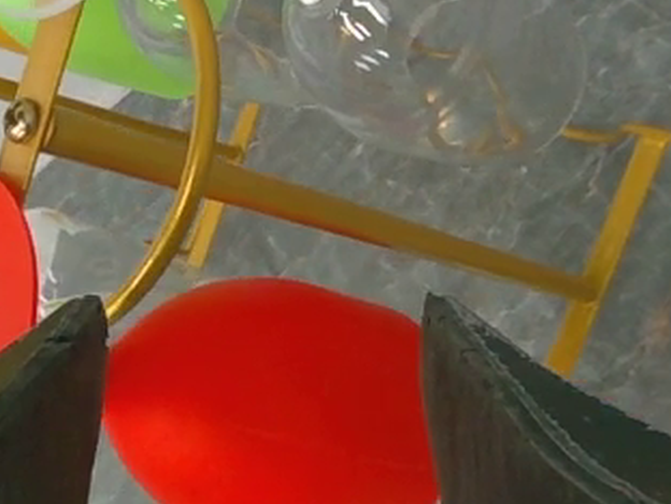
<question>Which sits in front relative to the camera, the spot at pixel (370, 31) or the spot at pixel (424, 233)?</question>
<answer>Going with the spot at pixel (370, 31).</answer>
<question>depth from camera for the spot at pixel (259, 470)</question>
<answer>I'd estimate 235mm.</answer>
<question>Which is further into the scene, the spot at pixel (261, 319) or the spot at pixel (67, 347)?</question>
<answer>I'd go with the spot at pixel (261, 319).</answer>
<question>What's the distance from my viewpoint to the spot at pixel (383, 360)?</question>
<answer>I'd say 260mm.</answer>
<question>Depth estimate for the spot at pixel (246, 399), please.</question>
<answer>Looks like 230mm.</answer>
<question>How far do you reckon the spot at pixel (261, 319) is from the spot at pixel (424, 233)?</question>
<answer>Around 75mm, point to point.</answer>
